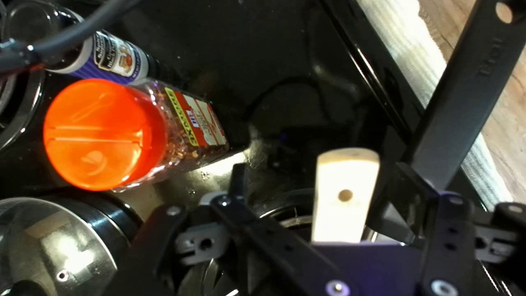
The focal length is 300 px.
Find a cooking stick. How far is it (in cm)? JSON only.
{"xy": [344, 205], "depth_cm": 14.2}
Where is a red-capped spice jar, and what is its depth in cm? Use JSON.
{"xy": [102, 136], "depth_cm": 14.9}
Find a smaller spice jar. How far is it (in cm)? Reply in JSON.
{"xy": [111, 57], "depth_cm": 24.2}
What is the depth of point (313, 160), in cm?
29.1
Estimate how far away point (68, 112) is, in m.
0.15
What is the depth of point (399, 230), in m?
0.20
